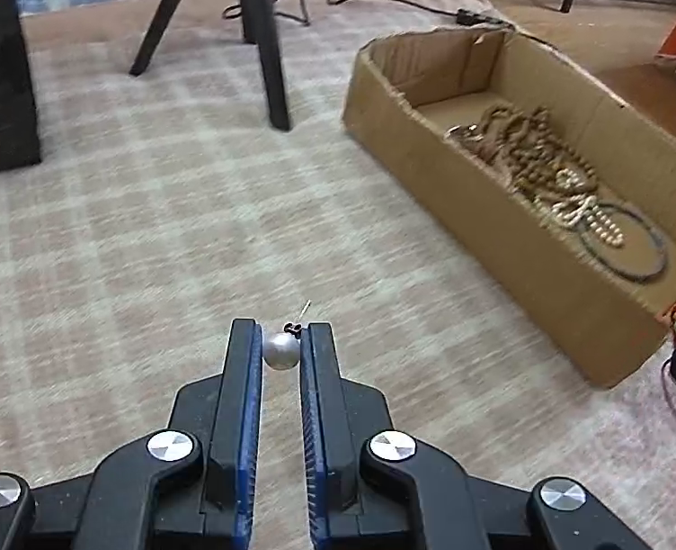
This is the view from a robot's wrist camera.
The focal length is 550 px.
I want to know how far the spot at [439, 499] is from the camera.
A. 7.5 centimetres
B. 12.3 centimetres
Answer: A. 7.5 centimetres
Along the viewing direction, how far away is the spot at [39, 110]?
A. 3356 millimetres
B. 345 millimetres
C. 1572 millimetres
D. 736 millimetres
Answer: B. 345 millimetres
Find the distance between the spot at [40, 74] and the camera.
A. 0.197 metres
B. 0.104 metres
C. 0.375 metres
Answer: C. 0.375 metres
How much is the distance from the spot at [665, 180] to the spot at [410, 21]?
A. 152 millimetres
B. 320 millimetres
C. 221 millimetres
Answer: B. 320 millimetres
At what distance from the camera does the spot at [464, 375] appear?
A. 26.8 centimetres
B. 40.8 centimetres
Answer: A. 26.8 centimetres
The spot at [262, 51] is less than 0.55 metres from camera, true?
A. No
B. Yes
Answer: B. Yes
